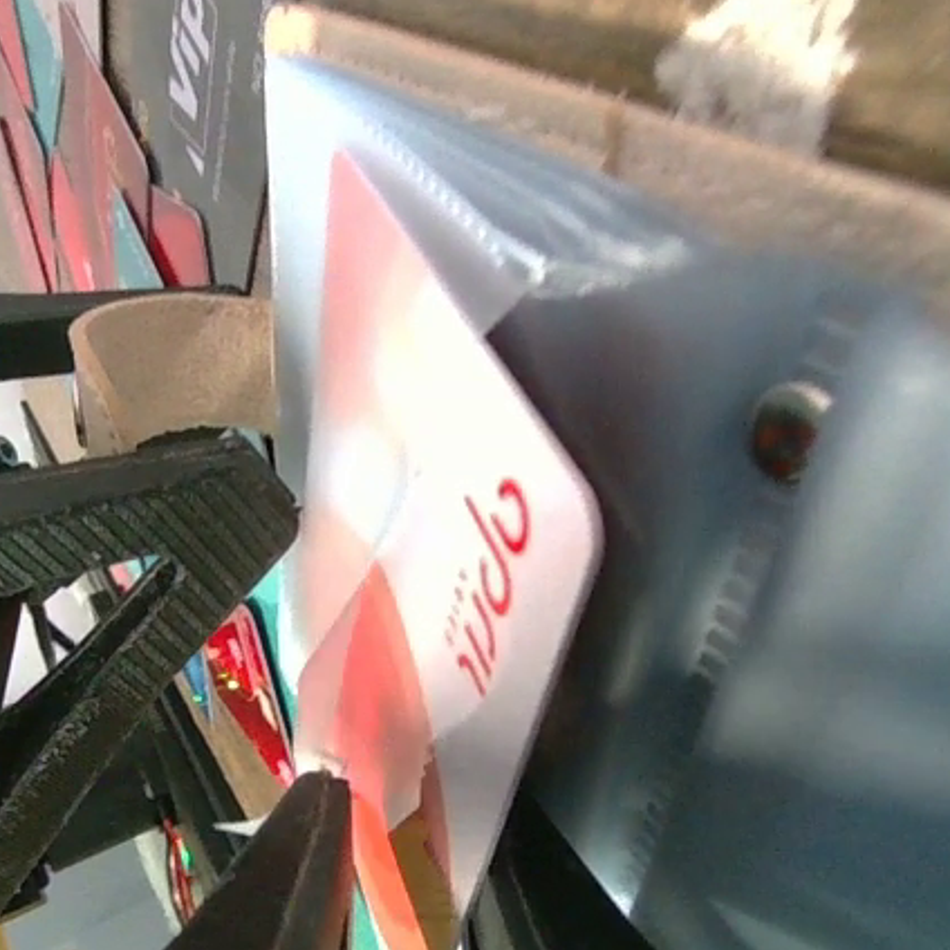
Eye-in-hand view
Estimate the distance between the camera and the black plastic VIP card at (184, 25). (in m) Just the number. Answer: 0.13
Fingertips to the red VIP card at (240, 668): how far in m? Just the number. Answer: 0.13
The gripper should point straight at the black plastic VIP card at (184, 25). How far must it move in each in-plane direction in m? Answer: 0.03 to the left, 0.08 up
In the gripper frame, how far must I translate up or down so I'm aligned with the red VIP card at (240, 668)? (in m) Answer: 0.06 down
